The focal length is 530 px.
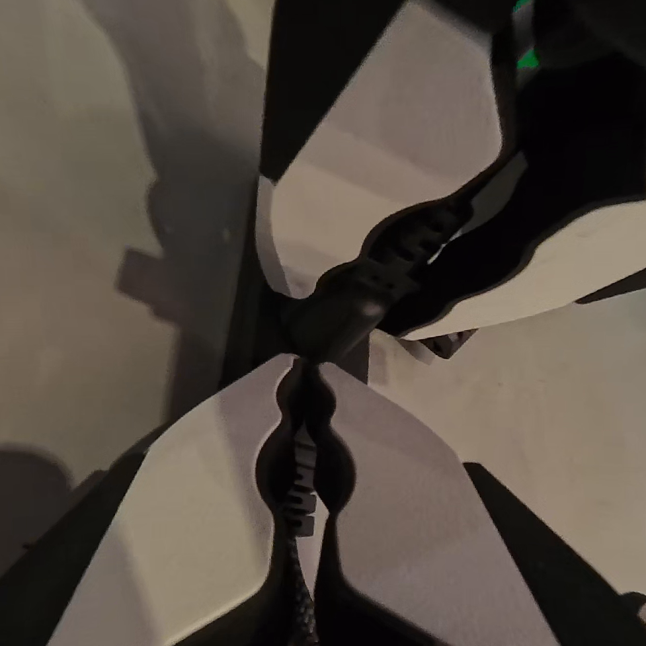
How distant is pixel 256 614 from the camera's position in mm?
65

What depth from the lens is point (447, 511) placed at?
8.2 cm

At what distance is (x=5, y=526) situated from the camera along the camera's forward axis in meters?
0.109

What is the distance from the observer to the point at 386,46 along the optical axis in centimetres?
7.5

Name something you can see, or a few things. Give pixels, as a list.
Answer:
- braided cord (305, 612)

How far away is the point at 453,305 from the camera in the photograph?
126mm
